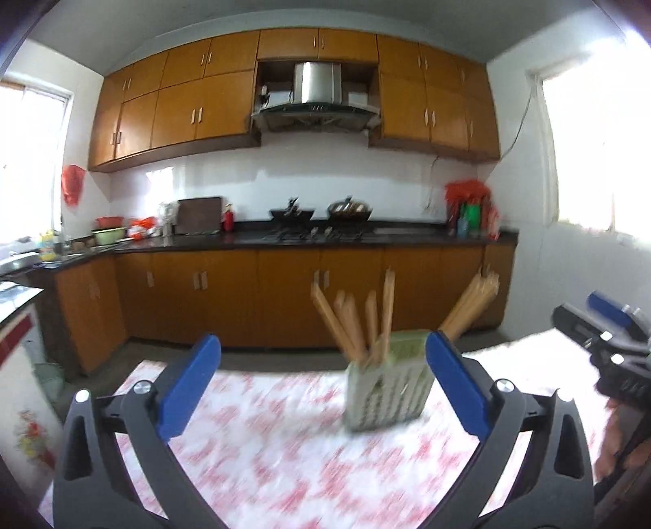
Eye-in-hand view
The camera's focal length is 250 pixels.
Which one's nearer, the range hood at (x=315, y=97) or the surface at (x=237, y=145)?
The range hood at (x=315, y=97).
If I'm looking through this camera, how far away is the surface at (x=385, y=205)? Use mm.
2040 millimetres.
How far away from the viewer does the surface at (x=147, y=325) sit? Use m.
1.498 metres.
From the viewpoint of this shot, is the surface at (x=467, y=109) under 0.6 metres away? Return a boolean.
False
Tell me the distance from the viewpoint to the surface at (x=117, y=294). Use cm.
140.6 centimetres.
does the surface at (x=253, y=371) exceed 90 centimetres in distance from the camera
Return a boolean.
True
